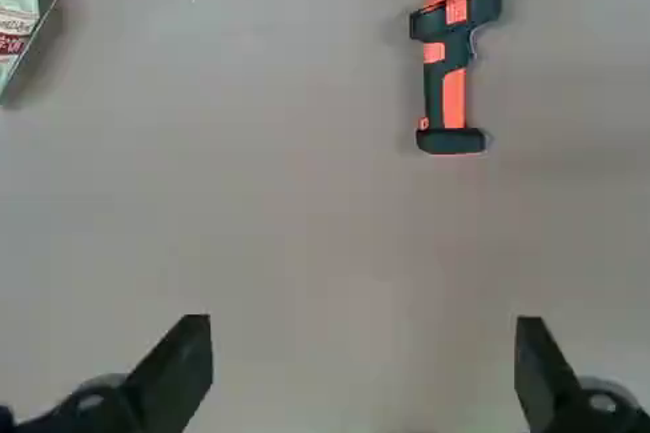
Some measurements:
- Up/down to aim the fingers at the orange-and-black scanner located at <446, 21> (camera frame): Up
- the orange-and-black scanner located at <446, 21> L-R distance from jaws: Right 57 mm
